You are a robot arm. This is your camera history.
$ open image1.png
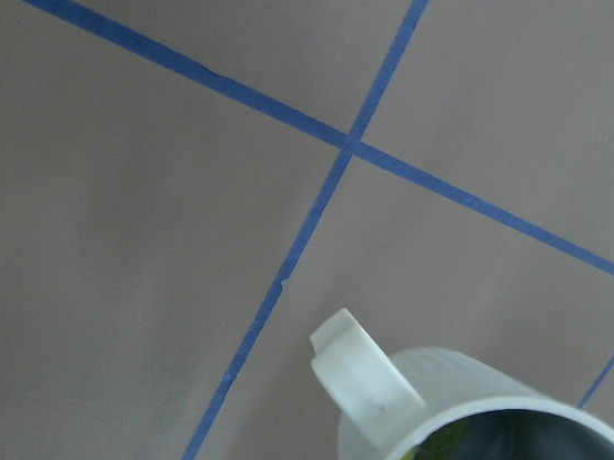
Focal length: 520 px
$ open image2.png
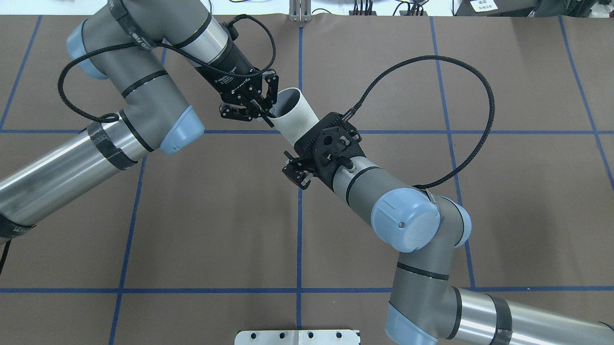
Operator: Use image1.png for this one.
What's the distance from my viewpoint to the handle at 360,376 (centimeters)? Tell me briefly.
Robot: About 17.3 cm.
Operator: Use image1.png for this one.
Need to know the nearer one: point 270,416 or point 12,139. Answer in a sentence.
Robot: I'd say point 12,139.
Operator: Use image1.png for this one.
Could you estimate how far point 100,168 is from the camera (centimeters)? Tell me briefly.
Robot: 28.0 cm from the camera.
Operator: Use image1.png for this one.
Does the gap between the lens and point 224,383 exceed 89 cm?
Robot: No.
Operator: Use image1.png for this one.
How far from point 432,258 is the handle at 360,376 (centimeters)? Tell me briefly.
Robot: Around 22.8 cm, point to point.
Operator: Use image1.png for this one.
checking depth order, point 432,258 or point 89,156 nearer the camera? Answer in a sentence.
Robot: Point 89,156 is in front.
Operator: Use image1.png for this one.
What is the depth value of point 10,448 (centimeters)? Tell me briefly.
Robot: 32.8 cm, roughly.
